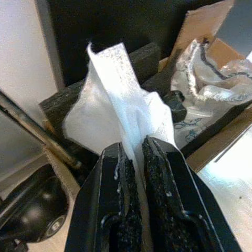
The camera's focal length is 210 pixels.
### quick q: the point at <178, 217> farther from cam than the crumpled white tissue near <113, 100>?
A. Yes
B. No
B

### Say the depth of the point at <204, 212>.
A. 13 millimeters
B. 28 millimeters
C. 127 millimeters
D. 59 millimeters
D

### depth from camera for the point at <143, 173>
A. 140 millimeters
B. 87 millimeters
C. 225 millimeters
B

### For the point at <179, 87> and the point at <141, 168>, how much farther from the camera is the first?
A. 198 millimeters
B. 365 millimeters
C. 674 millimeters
B

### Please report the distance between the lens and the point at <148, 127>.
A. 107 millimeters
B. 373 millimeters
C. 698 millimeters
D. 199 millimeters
A

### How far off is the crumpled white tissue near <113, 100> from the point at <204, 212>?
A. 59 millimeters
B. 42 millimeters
A

